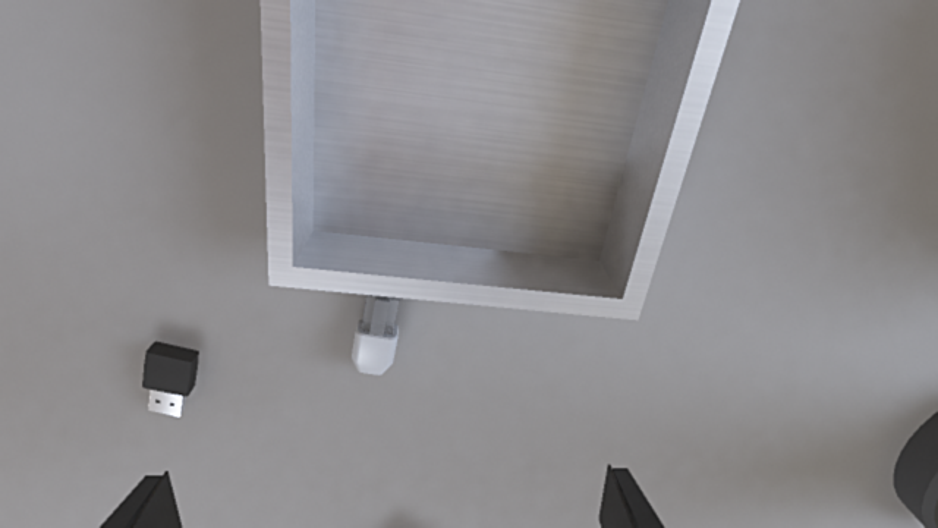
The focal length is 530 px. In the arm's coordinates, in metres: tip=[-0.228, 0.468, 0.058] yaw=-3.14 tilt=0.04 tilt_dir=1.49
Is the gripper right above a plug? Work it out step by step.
Plug: at (375, 335)
Spot straight below the gripper: (411, 313)
Gap right in the image ≈ -0.013 m
Gap up in the image ≈ -0.003 m
Image right, in the arm's axes = (cos(yaw), sin(yaw)) = (cos(-3.14), sin(-3.14)) = (-1.000, -0.002)
Image up, in the arm's axes = (-sin(yaw), cos(yaw)) = (0.002, -1.000)
Move = gap right × image right + gap up × image up = -0.013 × (-1.000, -0.002) + (-0.003) × (0.002, -1.000) = (0.013, 0.003) m
New position = tip + move = (-0.228, 0.468) + (0.013, 0.003) = (-0.215, 0.471) m
Distance to move = √(0.013² + 0.003²) = 0.013 m
Lined up (within 0.02 m)? 0.013 < 0.02, so yes
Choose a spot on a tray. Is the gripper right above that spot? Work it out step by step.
Tray: at (482, 145)
Spot straight below the gripper: (411, 313)
Gap right in the image ≈ 0.023 m
Gap up in the image ≈ 0.065 m
Image right, in the arm's axes = (cos(yaw), sin(yaw)) = (cos(-3.14), sin(-3.14)) = (-1.000, -0.002)
Image up, in the arm's axes = (-sin(yaw), cos(yaw)) = (0.002, -1.000)
Move = gap right × image right + gap up × image up = 0.023 × (-1.000, -0.002) + 0.065 × (0.002, -1.000) = (-0.023, -0.065) m
New position = tip + move = (-0.228, 0.468) + (-0.023, -0.065) = (-0.251, 0.403) m
Distance to move = √((-0.023)² + (-0.065)²) = 0.069 m
Lined up (within 0.02 m)? 0.069 ≥ 0.02, so no
